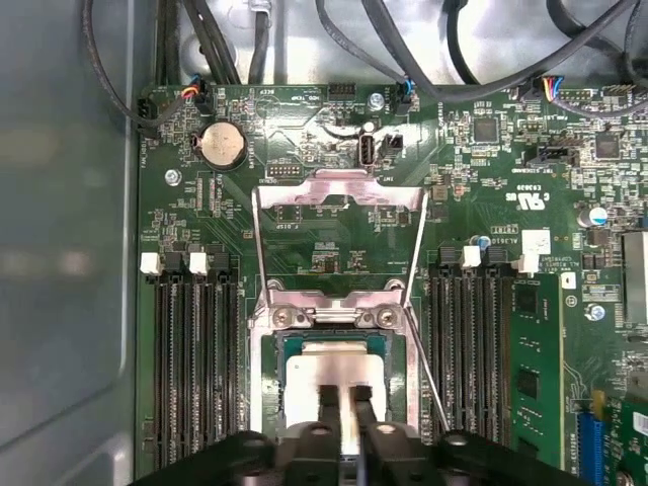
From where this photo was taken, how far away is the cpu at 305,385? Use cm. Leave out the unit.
16.4
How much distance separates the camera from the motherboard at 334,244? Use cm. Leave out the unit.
18.5
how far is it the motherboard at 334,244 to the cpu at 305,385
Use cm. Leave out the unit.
6.3
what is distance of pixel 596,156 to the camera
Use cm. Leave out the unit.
18.8
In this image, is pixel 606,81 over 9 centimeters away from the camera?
Yes
